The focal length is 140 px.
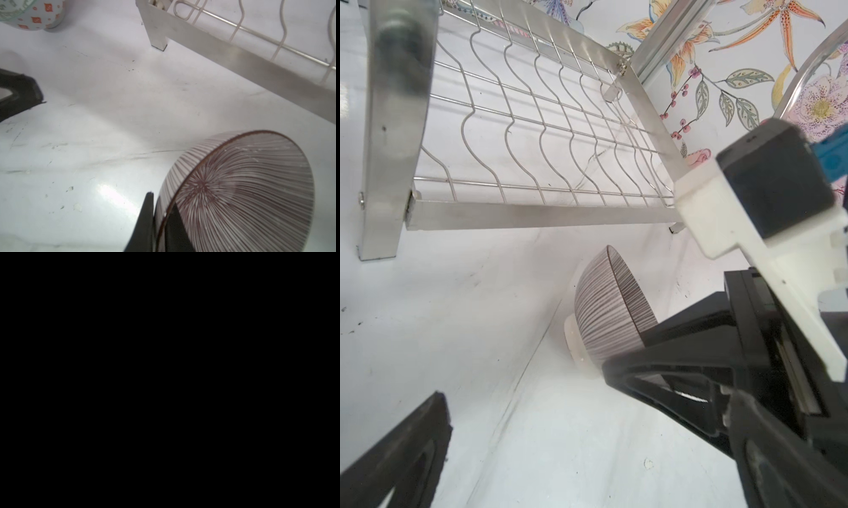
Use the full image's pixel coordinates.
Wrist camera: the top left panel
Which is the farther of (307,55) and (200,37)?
(307,55)

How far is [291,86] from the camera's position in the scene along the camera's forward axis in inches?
4.06

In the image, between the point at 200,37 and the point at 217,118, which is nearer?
the point at 200,37

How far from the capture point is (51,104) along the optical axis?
0.645ft

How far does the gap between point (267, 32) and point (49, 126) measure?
304 millimetres

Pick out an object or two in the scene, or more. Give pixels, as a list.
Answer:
- striped bowl [240,191]

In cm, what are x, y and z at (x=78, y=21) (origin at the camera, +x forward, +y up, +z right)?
(20.5, 15.4, -14.1)

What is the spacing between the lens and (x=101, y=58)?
19.2 centimetres

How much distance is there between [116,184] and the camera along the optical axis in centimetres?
17.2

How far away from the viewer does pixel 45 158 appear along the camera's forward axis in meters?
0.189

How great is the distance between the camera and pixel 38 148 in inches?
7.57

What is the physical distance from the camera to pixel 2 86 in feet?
0.247

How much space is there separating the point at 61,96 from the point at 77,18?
122 mm

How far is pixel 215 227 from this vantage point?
129 mm

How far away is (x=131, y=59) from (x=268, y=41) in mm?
165

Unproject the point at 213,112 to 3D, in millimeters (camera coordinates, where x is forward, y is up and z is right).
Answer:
(165, 16, 51)

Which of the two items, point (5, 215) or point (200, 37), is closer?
point (200, 37)

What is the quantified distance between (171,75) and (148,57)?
0.041 meters
